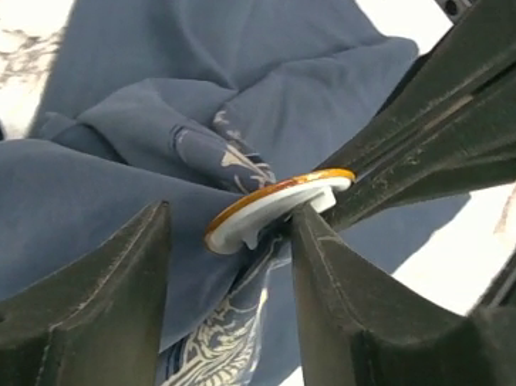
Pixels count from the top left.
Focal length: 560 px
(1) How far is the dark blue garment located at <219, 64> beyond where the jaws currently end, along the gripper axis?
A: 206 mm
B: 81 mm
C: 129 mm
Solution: A
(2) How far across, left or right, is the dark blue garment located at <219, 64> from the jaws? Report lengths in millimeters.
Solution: 17 mm left
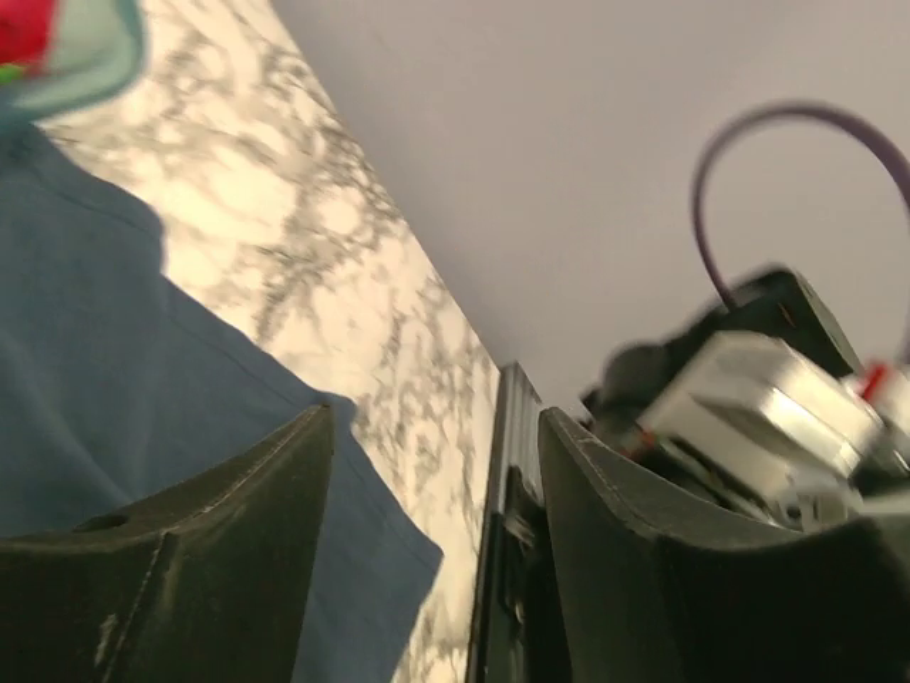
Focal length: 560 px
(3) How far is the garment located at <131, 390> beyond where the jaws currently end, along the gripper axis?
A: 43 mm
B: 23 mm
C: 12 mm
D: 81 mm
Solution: D
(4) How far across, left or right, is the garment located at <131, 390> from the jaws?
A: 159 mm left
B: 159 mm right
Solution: A
